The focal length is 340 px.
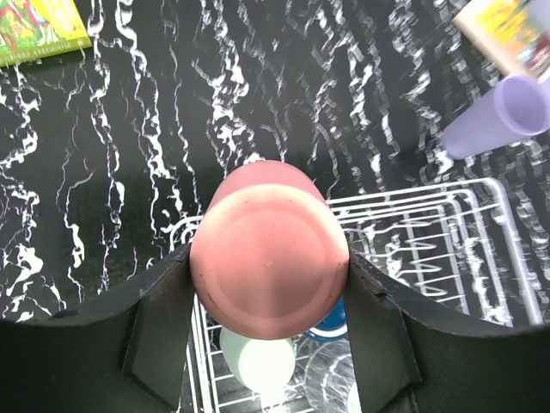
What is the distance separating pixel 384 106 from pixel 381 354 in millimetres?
520

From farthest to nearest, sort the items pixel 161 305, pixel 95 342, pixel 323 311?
pixel 323 311 > pixel 161 305 > pixel 95 342

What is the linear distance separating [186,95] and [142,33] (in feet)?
0.373

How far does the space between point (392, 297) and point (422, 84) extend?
0.584m

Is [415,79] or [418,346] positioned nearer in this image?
[418,346]

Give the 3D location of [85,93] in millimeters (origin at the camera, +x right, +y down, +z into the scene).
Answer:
(-257, -156, 446)

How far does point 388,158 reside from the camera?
528 mm

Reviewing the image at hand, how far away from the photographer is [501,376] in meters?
0.052

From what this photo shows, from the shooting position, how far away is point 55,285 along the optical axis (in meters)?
0.391

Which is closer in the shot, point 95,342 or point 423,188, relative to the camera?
point 95,342

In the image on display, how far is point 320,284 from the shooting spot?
126mm

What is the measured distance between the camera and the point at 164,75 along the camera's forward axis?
47.7 centimetres

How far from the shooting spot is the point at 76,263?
0.401m

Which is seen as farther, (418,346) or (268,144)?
(268,144)

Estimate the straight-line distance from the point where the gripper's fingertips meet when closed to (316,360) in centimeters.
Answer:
25.9

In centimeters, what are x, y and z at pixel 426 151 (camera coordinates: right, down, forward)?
(24.7, -9.6, 54.8)

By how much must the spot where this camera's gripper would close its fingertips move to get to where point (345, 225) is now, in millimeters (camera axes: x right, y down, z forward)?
(102, 4, 337)

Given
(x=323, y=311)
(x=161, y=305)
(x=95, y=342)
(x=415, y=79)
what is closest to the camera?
(x=95, y=342)

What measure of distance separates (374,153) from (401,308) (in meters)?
0.471

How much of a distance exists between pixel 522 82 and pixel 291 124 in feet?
1.049

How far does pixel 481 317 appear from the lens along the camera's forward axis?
1.655 feet

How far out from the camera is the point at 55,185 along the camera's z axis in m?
0.414

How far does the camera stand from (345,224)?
1.599 ft

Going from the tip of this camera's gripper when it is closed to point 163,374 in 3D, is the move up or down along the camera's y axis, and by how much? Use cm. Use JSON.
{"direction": "down", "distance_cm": 3.0}

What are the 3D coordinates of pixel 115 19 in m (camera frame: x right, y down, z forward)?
(-0.232, -0.275, 0.478)

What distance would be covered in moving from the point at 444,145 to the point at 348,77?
0.195 meters

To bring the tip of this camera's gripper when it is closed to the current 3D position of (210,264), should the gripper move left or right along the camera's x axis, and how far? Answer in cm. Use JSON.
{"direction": "left", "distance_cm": 2.2}
